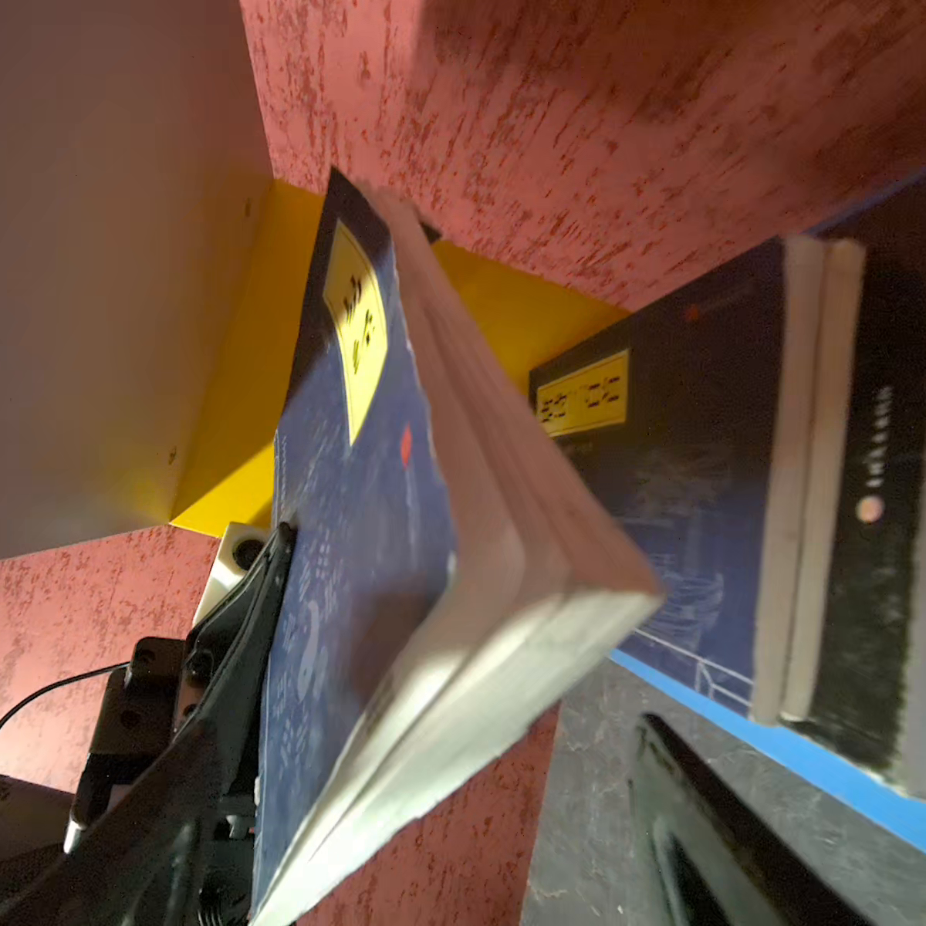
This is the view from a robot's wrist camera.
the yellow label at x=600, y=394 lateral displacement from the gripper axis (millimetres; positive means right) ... 90
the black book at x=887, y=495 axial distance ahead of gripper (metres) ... 0.050
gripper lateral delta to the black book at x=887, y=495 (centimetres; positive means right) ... 12.1
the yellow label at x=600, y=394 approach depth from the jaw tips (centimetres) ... 17.1
